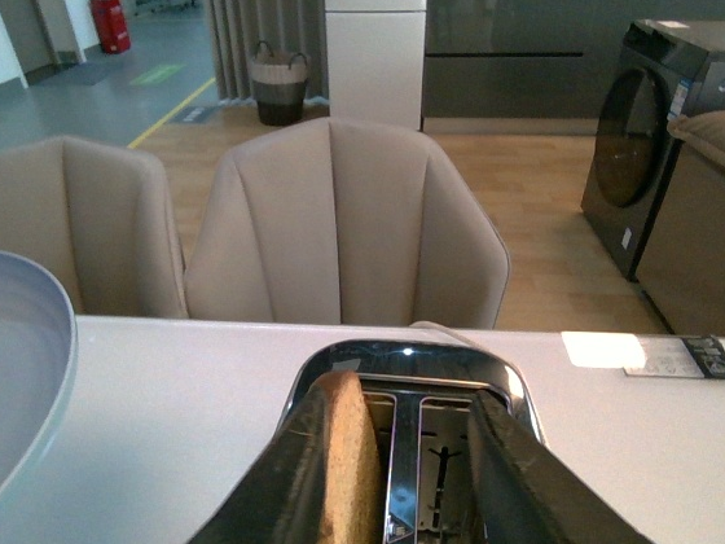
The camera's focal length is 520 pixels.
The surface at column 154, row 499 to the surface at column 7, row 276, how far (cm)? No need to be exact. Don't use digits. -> thirty-one centimetres
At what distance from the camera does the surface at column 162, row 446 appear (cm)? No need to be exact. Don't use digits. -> fifty-two centimetres
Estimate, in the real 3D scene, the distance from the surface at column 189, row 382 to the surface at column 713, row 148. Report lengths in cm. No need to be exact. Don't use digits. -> one hundred sixty-seven centimetres
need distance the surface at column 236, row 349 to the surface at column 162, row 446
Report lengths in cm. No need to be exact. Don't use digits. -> seventeen centimetres
